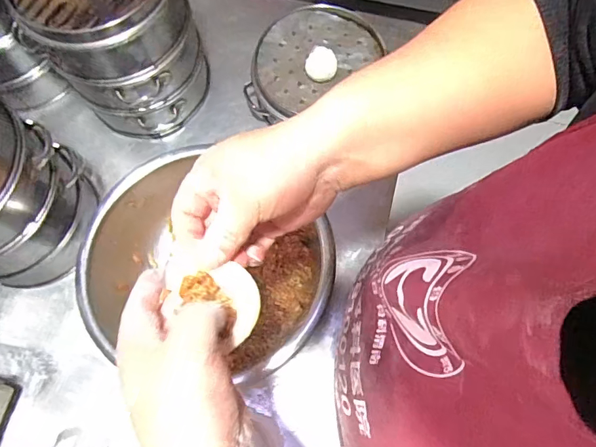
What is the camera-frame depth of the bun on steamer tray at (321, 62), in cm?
60.4
